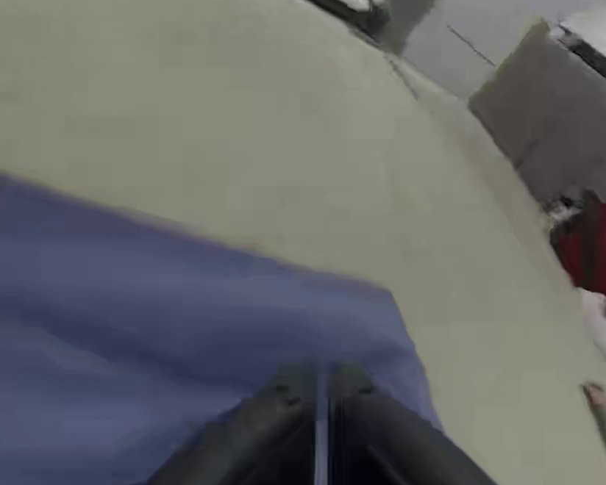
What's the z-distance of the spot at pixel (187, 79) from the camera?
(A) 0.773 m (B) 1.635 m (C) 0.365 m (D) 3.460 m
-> (C)
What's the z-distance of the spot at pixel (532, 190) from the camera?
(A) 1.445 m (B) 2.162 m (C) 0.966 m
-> (C)
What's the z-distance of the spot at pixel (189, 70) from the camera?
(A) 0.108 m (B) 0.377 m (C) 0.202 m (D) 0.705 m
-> (B)
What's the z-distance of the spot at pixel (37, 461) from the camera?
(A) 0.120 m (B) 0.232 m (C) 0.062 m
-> (A)
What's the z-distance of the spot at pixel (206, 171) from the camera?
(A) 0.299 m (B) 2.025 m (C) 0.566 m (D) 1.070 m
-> (A)
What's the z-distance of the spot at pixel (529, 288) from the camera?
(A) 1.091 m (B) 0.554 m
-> (B)
